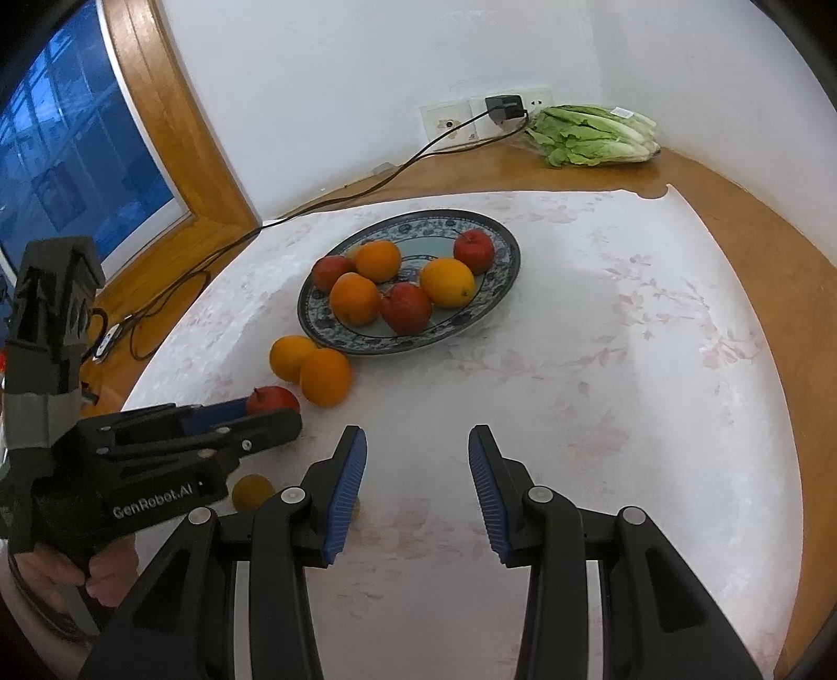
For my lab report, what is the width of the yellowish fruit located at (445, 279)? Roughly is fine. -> 3 centimeters.
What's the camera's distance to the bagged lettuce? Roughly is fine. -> 33 centimeters.
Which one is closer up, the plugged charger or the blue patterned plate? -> The blue patterned plate.
